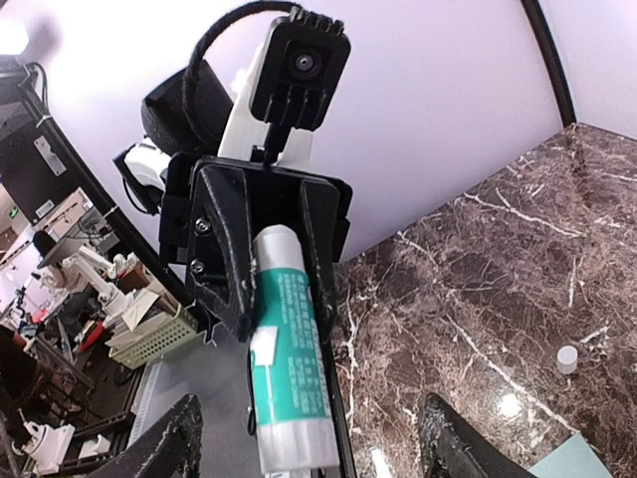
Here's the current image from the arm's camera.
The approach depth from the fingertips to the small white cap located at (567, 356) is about 13.2 cm.
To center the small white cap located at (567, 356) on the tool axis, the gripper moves 26.9 cm right and 13.9 cm down.
